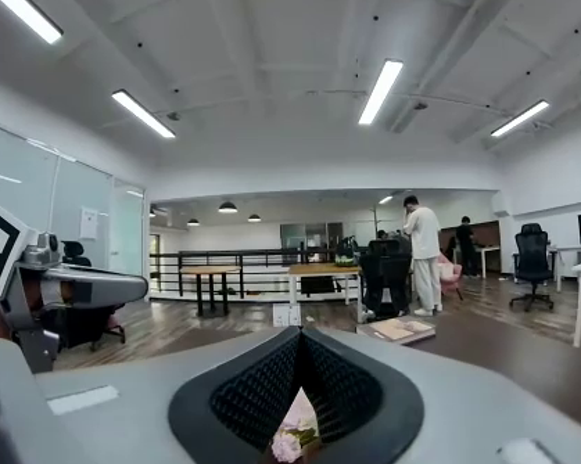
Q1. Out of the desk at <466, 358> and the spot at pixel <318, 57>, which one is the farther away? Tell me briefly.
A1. Farther: the spot at pixel <318, 57>

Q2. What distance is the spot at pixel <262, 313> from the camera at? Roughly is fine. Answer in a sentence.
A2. The camera is 3.3 m from the spot at pixel <262, 313>.

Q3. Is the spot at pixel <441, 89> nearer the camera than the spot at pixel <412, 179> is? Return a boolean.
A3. True

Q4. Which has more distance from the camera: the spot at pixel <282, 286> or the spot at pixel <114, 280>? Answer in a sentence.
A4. The spot at pixel <282, 286> lies farther out.

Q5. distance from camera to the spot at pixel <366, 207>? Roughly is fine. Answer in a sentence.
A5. The camera is 5.1 m from the spot at pixel <366, 207>.

